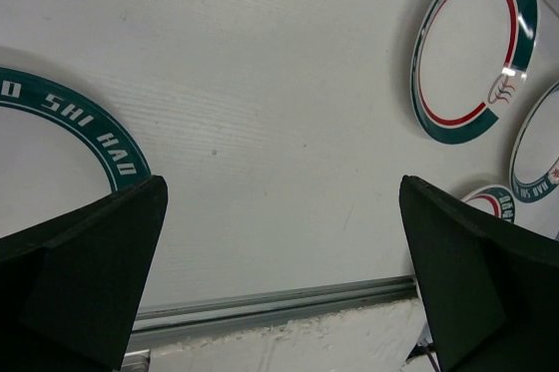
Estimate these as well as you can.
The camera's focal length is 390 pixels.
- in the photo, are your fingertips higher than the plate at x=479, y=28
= no
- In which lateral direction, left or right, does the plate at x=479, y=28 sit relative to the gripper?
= right
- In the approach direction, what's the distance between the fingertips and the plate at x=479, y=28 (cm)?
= 27.5
